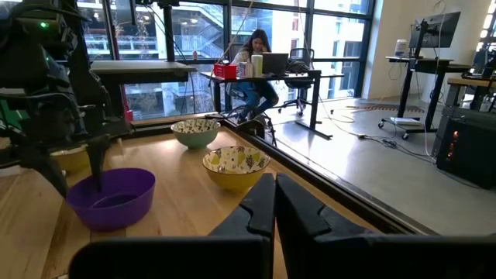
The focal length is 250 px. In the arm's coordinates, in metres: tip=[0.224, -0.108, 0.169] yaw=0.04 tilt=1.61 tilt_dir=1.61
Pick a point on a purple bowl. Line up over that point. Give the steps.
Purple bowl: pixel (109, 209)
Going straight down, the gripper lands: below the image
Offset right in the image ≈ -0.196 m
Offset up in the image ≈ 0.182 m
Image right, in the arm's axes = (cos(yaw), sin(yaw)) = (cos(0.04), sin(0.04)) = (0.999, 0.040)
Image up, in the arm's axes = (-sin(yaw), cos(yaw)) = (-0.040, 0.999)
Move = offset right × image right + offset up × image up = -0.196 × (0.999, 0.040) + 0.182 × (-0.040, 0.999) = (-0.203, 0.174) m
Target = tip + move = (0.224, -0.108) + (-0.203, 0.174) = (0.021, 0.066) m
Distance to move = √((-0.203)² + 0.174²) = 0.267 m
Lined up to begin with (within 0.02 m)? 0.267 ≥ 0.02, so no
